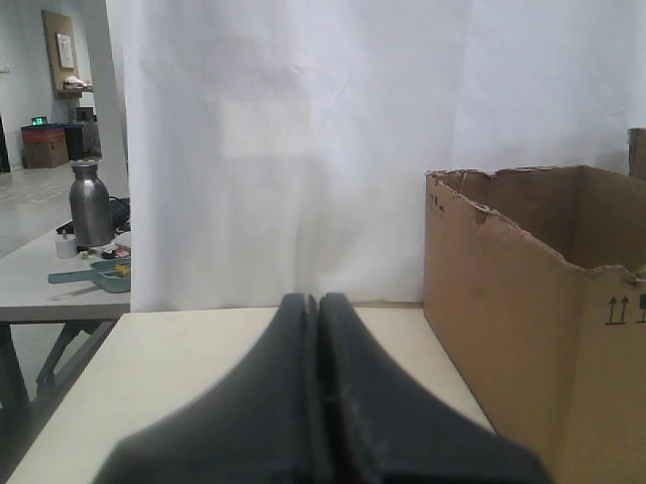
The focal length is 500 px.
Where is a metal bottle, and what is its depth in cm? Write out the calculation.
Position in the image: (88, 194)
Endpoints: (84, 162), (95, 246)
Span in the image = √((95 − 84)² + (246 − 162)²) = 85 px
True span ≈ 16.9 cm
Distance from the camera = focal length × true span ÷ span in the image = 500 × 16.9 ÷ 85 = 99.4 cm
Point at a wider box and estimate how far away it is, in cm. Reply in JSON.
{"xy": [535, 292], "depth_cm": 37.5}
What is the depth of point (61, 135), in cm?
501.9
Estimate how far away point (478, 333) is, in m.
0.496
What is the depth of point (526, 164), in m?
0.655
